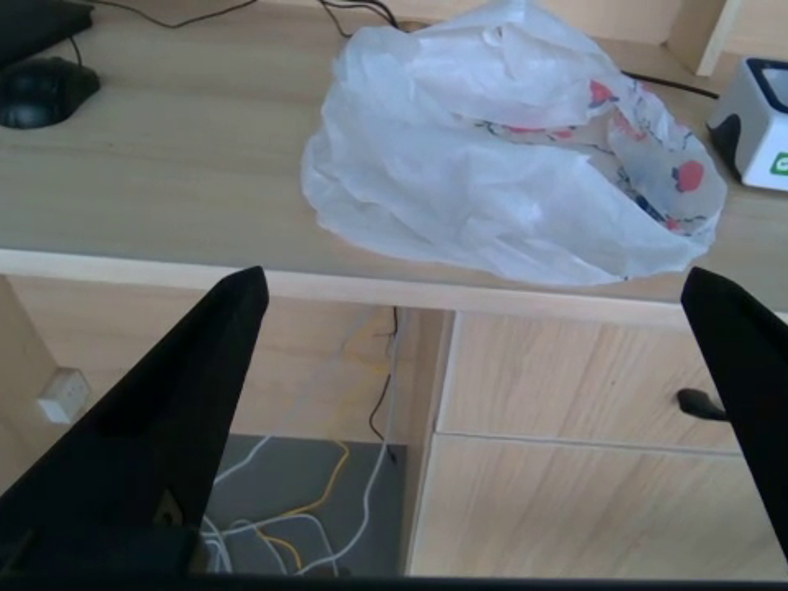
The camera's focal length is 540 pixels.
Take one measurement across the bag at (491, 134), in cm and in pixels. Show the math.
Physical span ≈ 27.3 cm
Endpoints: (324, 102), (723, 179)
Span in the image = √((723 − 324)² + (179 − 102)²) = 406 px
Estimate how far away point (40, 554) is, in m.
0.06
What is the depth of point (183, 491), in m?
0.09
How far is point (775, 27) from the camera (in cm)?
69.0
